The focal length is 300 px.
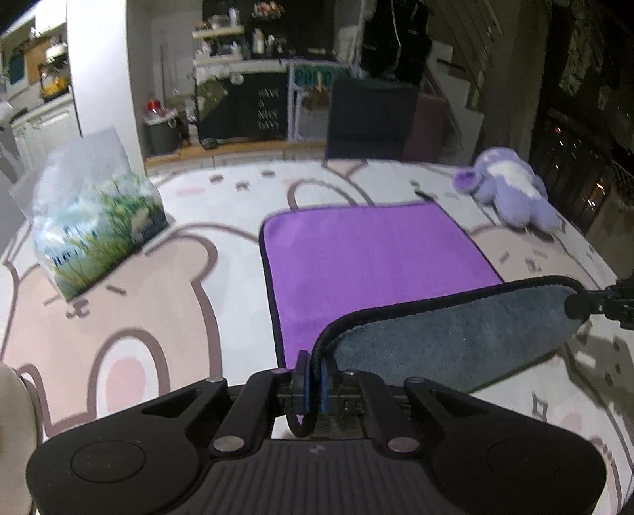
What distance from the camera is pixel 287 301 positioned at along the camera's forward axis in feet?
0.931

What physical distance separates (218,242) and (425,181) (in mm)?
392

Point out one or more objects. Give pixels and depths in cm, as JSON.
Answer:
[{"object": "purple plush toy", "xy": [511, 190], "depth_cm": 41.8}, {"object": "bear-print cover", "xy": [139, 317], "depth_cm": 26.0}, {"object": "purple towel", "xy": [369, 269], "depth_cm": 32.2}, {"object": "tissue pack", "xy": [95, 222], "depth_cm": 25.5}]

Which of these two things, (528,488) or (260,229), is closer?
(528,488)

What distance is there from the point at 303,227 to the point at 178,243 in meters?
0.159

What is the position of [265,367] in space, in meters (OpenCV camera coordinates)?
(-0.043, 0.065, 0.240)

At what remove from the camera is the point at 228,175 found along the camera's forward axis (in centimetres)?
46.5

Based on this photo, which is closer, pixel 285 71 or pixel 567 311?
pixel 567 311

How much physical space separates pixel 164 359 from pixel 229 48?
1.989 metres

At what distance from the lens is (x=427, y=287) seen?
0.312 meters

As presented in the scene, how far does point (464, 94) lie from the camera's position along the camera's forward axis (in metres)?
1.702

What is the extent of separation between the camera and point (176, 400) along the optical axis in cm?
8.0

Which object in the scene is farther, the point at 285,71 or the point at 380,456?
the point at 285,71

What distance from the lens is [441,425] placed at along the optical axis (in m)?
0.065

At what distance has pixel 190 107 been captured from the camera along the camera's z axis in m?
1.670

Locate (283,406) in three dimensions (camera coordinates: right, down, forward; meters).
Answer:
(-0.012, 0.042, 0.099)

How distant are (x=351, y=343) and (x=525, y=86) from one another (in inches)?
126.14

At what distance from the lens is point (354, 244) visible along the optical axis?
1.152ft
